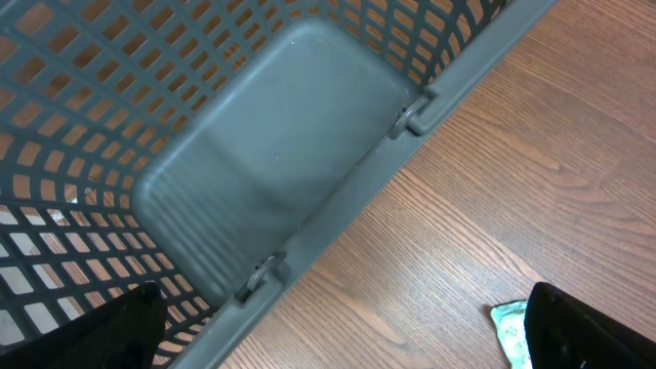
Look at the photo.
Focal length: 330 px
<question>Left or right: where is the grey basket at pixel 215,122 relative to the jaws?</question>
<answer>For the grey basket at pixel 215,122, it's left.</answer>
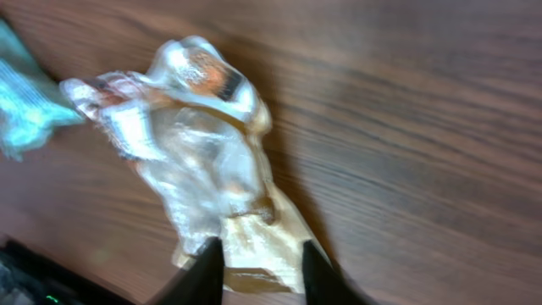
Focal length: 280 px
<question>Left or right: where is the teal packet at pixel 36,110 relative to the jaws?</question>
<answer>For the teal packet at pixel 36,110, it's left.</answer>
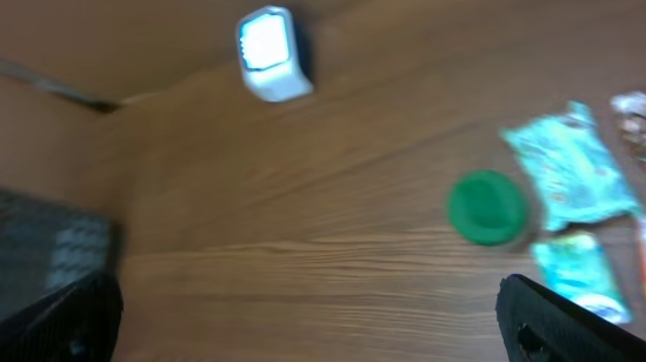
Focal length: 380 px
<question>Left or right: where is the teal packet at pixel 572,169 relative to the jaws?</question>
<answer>For the teal packet at pixel 572,169, it's right.</answer>
